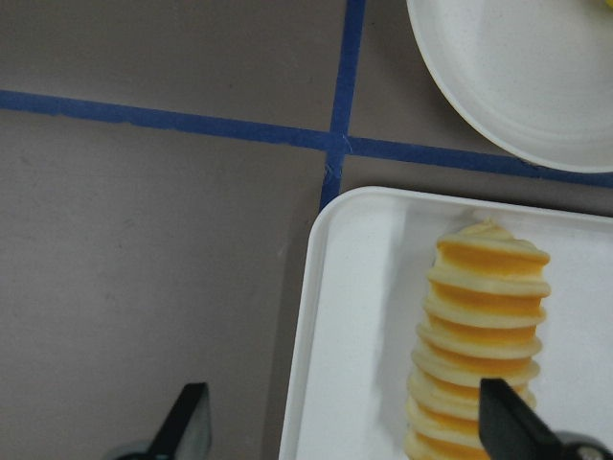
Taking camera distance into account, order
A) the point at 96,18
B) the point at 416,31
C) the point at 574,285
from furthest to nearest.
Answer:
the point at 574,285
the point at 96,18
the point at 416,31

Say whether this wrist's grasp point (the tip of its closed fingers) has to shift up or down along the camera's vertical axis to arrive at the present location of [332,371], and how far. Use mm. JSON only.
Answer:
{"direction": "down", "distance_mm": 27}

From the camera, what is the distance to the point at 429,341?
23.5cm

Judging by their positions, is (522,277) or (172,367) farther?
(172,367)

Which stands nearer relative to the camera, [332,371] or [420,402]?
[420,402]

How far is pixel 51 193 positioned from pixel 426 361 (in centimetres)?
22.7

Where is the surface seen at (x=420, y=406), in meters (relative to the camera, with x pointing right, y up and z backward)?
(0.061, -0.096, -0.242)

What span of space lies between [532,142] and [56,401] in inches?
12.33

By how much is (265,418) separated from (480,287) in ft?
0.501

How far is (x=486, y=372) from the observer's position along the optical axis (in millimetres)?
225

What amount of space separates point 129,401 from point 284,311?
4.39 inches

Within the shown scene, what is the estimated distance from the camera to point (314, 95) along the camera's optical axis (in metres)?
0.242

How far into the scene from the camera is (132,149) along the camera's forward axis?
24.6 centimetres

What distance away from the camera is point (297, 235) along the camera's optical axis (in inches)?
10.05

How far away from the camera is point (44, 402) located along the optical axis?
27.2cm

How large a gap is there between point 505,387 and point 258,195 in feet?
0.527

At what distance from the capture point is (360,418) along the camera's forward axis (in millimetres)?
273

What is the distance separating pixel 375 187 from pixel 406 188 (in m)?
0.024

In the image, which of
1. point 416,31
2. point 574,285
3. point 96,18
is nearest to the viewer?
point 416,31

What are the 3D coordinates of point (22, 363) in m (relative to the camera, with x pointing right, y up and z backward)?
(-0.173, -0.081, -0.268)

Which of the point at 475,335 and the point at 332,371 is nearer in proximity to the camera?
the point at 475,335

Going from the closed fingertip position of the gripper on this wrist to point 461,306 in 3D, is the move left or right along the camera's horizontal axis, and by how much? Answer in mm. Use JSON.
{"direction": "right", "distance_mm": 65}

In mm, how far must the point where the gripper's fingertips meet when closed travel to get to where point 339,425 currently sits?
131

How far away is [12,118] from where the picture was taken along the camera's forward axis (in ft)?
0.797

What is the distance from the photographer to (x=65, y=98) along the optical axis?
9.50 inches

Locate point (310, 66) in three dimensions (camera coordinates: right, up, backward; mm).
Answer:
(1, 88, -239)

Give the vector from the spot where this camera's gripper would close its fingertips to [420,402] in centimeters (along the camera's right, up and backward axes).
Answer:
(4.9, -3.5, -8.0)
